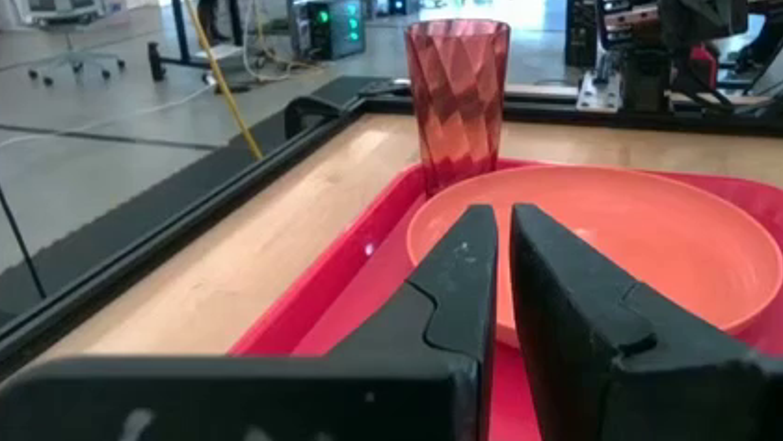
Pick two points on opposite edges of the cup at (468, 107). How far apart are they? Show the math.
Physical size ≈ 7.3 cm
Opposite edges: (415, 107), (501, 107)
Size in the image = 501 - 415 = 86 px
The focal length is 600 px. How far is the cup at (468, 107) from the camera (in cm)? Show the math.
Depth = focal length * physical size / size in the image = 600 * 7.3 / 86 = 50.9 cm
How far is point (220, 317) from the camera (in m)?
0.395
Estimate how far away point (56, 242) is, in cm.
202.3
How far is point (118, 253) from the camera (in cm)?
44.1
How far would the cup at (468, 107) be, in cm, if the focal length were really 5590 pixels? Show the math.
Depth = focal length * physical size / size in the image = 5590 * 7.3 / 86 = 474.5 cm
